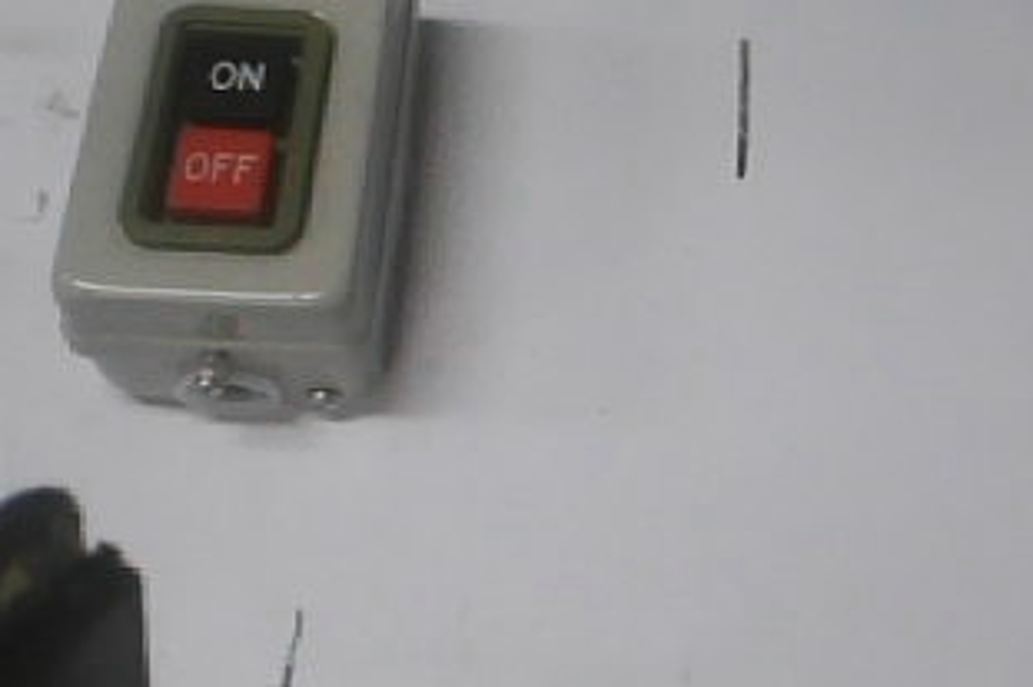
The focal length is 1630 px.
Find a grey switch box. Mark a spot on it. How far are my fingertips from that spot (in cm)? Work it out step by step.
Where the fingertips would meet: pixel (670, 595), depth ≈ 11.7 cm
Grey switch box: pixel (234, 154), depth ≈ 30.6 cm
Forward = object depth - fingertip depth = 30.6 - 11.7 = 18.9 cm
Right of the fingertips ≈ -7.7 cm
Down from the fingertips ≈ -3.1 cm
Straight-line distance = √(forward² + right² + down²) = √(18.9² + (-7.7)² + (-3.1)²) = 20.6 cm
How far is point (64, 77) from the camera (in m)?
0.376
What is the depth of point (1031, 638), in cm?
32.0
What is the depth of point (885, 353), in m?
0.349
